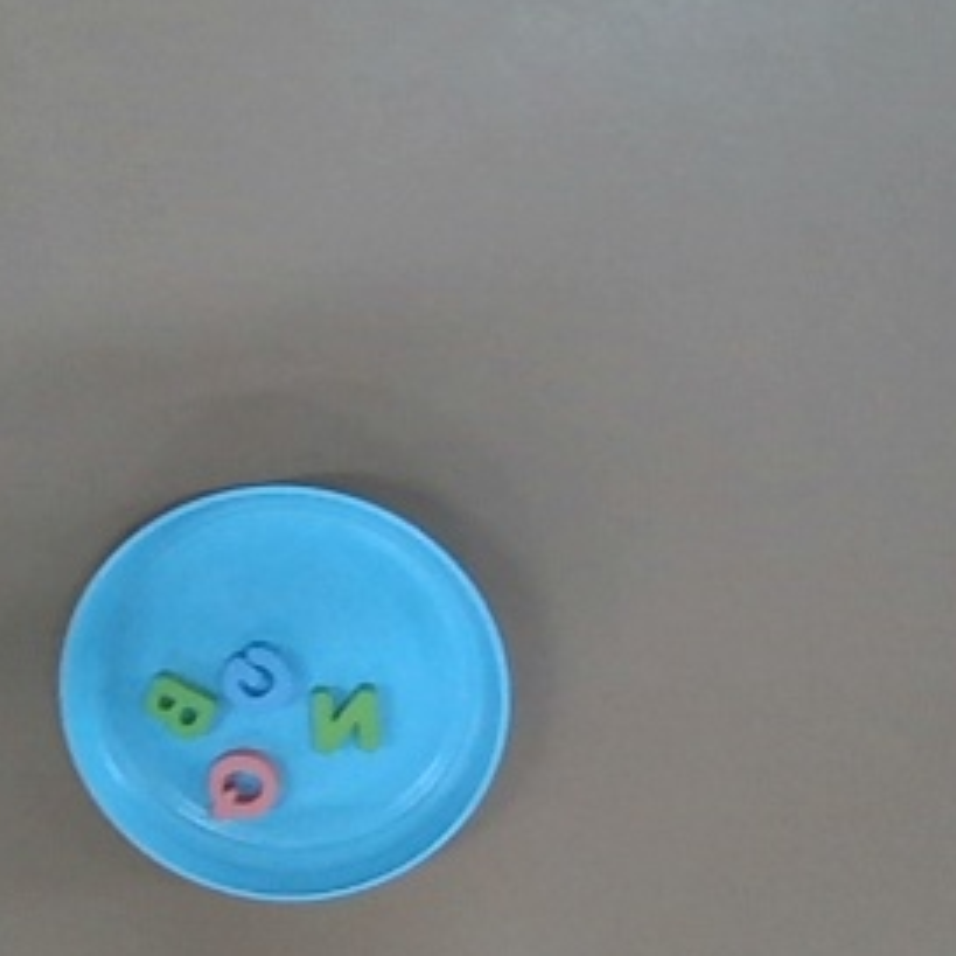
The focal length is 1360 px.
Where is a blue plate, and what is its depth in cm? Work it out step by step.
Position in the image: (285, 667)
Edge pixels: (61, 693), (509, 693)
Size in pixels = 509 − 61 = 448 px
True size ≈ 19.8 cm
Depth = focal length × true size ÷ size in pixels = 1360 × 19.8 ÷ 448 = 60.1 cm
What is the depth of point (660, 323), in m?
0.575
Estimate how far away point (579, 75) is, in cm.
54.7
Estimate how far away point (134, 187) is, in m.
0.561
